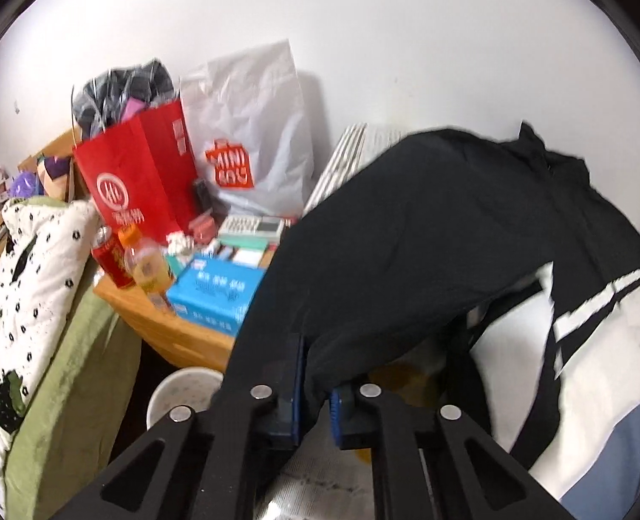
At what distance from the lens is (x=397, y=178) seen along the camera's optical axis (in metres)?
0.24

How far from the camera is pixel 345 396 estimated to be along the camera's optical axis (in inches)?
3.05

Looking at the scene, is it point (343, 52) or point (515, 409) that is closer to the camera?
point (515, 409)

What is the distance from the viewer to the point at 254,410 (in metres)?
0.07

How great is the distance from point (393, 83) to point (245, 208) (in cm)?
36.0

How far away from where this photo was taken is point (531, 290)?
5.95 inches

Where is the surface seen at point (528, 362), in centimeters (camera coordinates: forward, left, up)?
(10.2, -11.7, -5.5)

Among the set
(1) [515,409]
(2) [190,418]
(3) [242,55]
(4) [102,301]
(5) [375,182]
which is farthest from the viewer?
(4) [102,301]

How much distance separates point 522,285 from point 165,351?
68.0 cm

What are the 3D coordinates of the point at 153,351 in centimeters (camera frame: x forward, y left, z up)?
(60.7, 48.2, -25.9)

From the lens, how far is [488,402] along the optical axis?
0.299ft

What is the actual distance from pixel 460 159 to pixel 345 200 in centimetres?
17.4

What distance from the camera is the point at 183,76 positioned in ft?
0.92

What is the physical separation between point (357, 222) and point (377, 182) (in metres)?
0.06

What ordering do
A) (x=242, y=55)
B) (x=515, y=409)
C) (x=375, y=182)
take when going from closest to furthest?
(x=515, y=409)
(x=375, y=182)
(x=242, y=55)

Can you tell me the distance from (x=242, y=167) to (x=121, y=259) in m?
0.27

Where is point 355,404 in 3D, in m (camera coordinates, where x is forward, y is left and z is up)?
(0.075, -0.012, -0.047)

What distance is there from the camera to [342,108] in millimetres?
429

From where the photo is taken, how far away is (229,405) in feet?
0.22

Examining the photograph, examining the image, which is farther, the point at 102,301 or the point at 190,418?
the point at 102,301

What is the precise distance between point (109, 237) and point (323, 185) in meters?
0.36

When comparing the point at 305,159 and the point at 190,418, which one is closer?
the point at 190,418

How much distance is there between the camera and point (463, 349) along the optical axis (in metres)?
0.12
